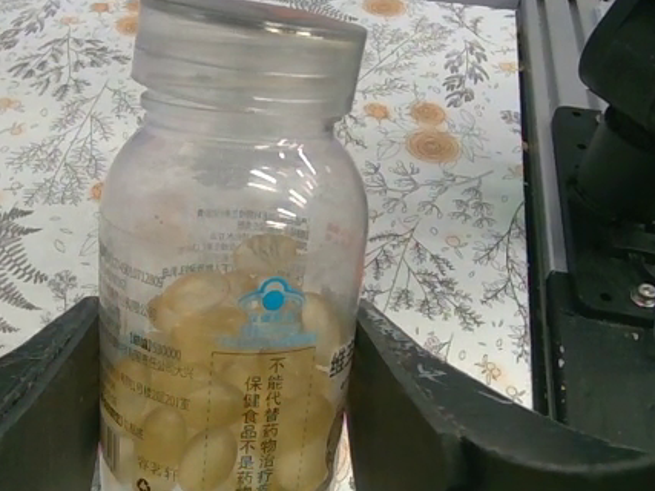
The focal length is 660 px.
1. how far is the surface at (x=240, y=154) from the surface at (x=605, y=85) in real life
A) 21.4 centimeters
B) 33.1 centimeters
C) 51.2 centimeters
B)
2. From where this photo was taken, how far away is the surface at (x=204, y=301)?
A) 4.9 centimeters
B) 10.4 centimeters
B)
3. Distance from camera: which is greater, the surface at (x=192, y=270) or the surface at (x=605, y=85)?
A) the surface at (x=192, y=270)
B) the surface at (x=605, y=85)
B)
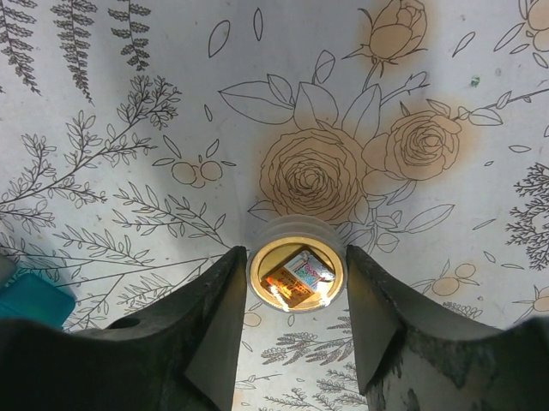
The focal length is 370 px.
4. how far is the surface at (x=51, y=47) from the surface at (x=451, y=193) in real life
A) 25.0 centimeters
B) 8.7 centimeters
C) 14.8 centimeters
C)
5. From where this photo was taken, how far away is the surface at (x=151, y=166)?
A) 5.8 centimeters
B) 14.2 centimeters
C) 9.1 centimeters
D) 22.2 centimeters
B)
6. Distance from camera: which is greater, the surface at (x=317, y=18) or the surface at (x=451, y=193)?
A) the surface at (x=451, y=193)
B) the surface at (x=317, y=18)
A)
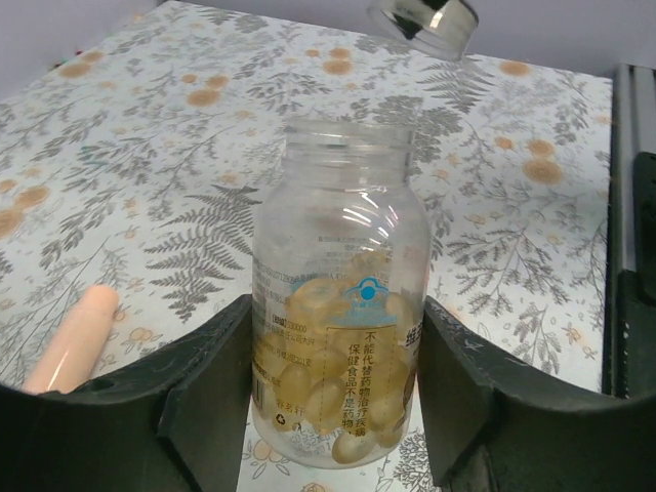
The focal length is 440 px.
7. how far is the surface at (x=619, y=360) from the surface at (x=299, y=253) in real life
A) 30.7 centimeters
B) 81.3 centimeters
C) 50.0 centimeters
A)
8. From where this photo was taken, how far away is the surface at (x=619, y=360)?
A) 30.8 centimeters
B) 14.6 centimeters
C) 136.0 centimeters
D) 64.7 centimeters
A)
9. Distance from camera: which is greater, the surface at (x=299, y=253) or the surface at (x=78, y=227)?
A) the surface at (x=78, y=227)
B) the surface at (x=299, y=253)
A)
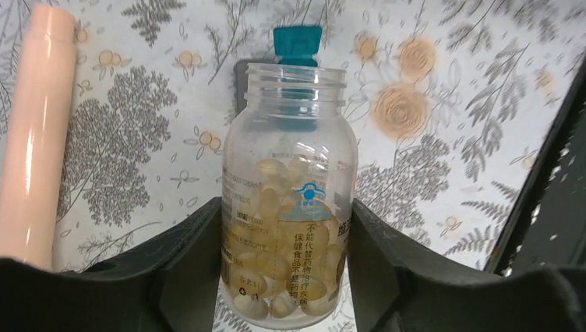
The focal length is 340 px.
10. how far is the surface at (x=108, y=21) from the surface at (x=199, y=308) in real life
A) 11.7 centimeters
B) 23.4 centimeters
B)
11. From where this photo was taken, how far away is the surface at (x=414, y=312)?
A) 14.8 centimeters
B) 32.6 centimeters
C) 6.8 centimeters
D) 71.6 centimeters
C)
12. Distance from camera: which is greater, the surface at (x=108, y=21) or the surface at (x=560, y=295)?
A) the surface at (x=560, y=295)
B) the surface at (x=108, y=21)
B)
